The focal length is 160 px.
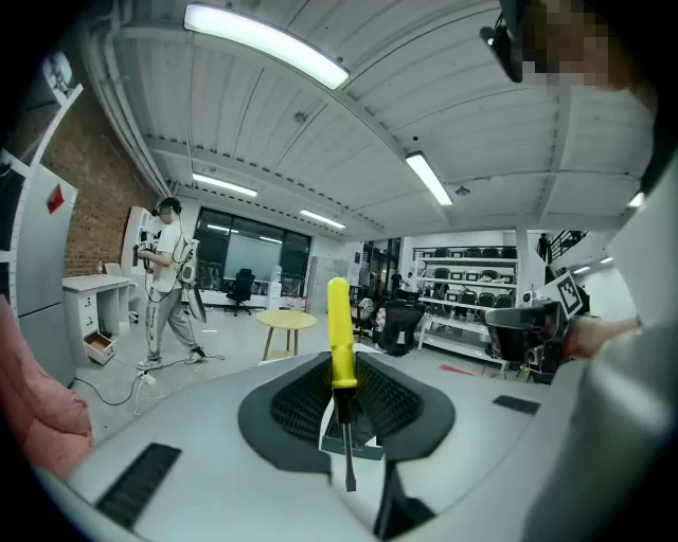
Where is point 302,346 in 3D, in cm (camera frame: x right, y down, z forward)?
(-67.5, 125.9, 256.1)

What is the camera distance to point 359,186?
2.814m

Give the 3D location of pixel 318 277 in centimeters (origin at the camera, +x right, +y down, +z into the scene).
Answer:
(-76.5, 14.9, 516.1)

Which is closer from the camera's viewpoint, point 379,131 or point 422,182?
point 379,131

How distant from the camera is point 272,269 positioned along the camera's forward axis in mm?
4807

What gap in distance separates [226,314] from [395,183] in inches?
177.97

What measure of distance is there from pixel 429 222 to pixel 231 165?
4.438 meters

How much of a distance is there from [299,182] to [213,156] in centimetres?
164.7

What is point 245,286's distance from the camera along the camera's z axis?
12.575ft

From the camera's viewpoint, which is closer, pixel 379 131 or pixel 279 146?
pixel 379 131

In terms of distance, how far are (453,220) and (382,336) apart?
122.54 inches

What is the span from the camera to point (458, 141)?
1.302 m

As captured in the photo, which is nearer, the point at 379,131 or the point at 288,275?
the point at 379,131

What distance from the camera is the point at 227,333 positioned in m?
2.353

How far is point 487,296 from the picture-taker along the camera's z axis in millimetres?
2272

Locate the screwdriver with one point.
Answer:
[341, 333]

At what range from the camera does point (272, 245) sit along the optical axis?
4778mm

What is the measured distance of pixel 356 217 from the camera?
13.308 ft
